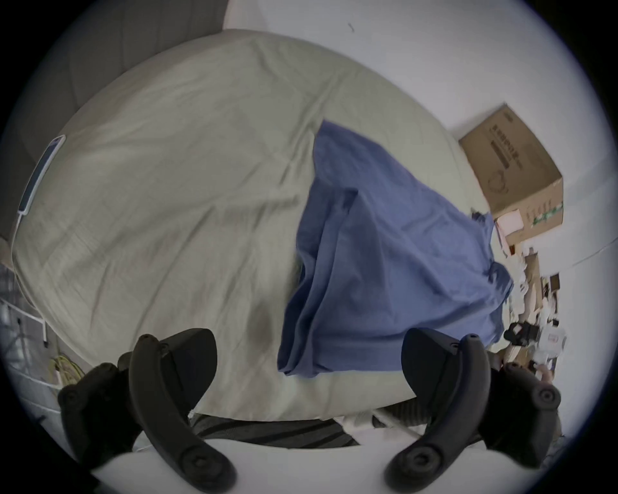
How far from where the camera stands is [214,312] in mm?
121

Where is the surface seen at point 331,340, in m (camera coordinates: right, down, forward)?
(0.020, 0.083, 0.151)

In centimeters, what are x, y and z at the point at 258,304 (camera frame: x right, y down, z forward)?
(-4.0, 4.4, 13.5)

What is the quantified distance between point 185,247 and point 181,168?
8.1 cm

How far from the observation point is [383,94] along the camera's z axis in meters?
0.416

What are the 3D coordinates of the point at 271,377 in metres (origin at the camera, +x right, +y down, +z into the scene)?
(-0.031, 0.105, 0.122)

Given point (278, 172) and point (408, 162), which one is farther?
point (408, 162)

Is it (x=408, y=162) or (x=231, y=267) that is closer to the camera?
(x=231, y=267)

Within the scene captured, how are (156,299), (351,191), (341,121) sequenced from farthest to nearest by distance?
(341,121), (351,191), (156,299)

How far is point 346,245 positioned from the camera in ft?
0.586

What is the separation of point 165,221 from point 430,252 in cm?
31.4

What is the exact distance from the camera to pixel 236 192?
152 millimetres

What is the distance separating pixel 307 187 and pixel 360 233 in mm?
73

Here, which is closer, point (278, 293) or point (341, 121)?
point (278, 293)

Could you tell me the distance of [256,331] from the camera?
0.129 metres

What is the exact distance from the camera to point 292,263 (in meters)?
0.155

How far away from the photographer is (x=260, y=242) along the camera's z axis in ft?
0.487

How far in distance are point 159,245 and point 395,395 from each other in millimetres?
297

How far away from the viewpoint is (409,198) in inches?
9.91

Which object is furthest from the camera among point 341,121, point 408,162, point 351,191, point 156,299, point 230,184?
point 408,162

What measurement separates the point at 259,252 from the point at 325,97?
12.27 inches

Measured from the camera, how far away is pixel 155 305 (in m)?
0.103

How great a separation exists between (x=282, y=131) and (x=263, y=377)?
0.256 metres
